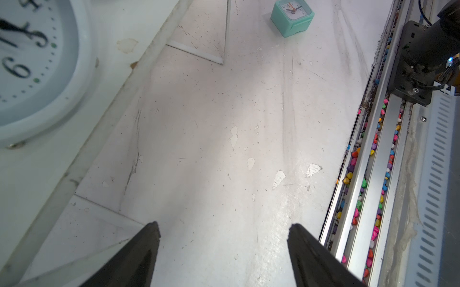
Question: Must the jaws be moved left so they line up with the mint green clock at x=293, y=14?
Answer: No

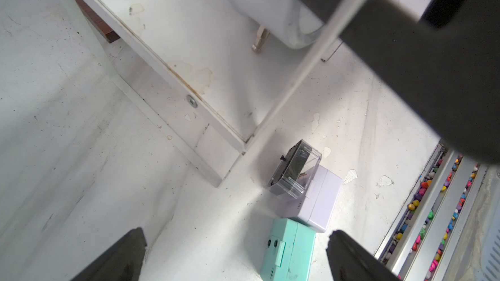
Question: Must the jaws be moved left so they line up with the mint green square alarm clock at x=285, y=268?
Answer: No

